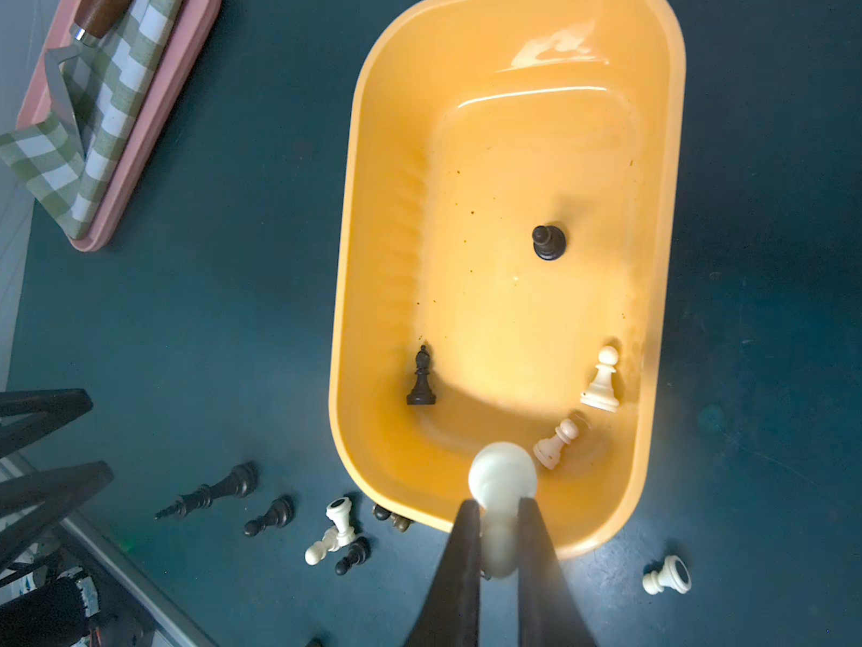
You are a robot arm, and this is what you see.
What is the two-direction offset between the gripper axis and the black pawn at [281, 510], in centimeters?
Aligning the claw with the black pawn at [281, 510] in gripper coordinates takes 16.7 centimeters left and 17.2 centimeters down.
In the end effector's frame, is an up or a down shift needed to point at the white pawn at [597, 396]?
For pointing at the white pawn at [597, 396], the required vertical shift in the gripper frame is down.
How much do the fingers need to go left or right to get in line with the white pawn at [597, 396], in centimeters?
Roughly 6.0 centimeters right for the white pawn at [597, 396].
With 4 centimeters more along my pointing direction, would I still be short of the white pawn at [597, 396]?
yes
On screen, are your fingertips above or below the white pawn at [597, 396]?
The fingertips appear below the white pawn at [597, 396] in the picture.
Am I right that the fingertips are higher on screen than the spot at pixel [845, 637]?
Yes.
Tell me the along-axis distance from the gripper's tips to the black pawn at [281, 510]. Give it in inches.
Roughly 5.2 inches ahead of the tips.
